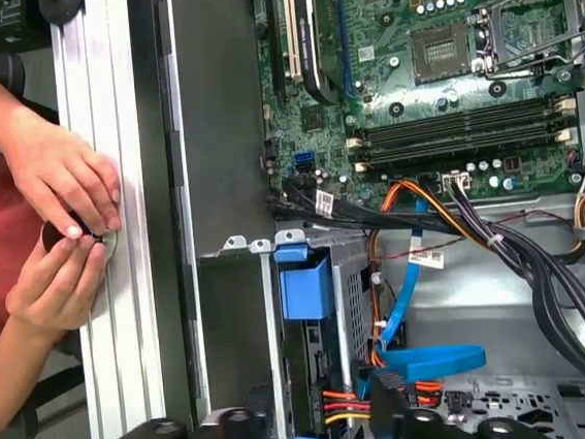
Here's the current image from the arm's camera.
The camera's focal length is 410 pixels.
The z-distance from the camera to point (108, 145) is 487 mm.
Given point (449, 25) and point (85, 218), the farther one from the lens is point (85, 218).
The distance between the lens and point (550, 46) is 279 mm.
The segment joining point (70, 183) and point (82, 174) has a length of 22 mm.
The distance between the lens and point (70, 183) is 427 mm.
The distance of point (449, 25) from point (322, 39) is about 106 mm.
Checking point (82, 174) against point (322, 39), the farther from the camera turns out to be point (82, 174).
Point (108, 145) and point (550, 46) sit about 447 mm from each other.
